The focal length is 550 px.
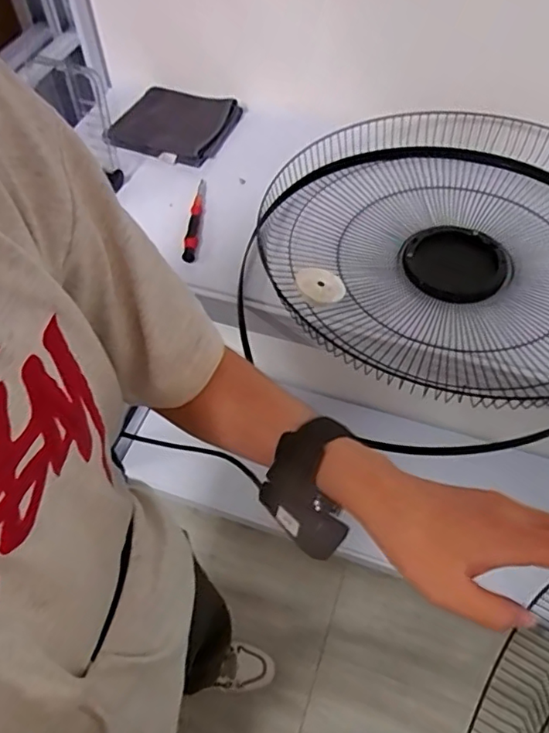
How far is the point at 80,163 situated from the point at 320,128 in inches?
27.97

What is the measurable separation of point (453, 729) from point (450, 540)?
1.18 m

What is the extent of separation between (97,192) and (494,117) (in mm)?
714

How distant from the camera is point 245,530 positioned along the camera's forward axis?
4.801 feet

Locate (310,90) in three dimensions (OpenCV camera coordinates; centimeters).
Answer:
(5.8, -44.8, 92.2)

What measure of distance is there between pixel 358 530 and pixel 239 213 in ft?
2.45

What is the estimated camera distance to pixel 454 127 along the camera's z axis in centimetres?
85.8

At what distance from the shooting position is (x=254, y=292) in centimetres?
69.6

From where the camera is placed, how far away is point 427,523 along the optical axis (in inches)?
12.88

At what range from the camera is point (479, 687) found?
1.25 meters

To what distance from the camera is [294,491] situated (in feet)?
1.28

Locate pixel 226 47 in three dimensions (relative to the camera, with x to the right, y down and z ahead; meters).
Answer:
(-0.078, -0.511, 0.909)

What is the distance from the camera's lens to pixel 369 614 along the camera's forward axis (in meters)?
1.36

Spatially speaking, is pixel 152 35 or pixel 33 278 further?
pixel 152 35

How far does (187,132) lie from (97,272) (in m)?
0.62

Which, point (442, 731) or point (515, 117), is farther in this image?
point (442, 731)

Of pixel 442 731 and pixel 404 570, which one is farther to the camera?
pixel 442 731

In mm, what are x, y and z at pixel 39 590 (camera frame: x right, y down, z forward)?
(-129, 123, 296)

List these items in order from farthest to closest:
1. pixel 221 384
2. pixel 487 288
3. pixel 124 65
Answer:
pixel 124 65, pixel 487 288, pixel 221 384

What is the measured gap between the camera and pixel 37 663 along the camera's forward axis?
0.28 meters

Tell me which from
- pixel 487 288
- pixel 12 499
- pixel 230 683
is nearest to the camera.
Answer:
pixel 12 499

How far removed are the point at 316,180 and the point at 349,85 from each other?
205 millimetres

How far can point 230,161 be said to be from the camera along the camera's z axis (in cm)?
101.5
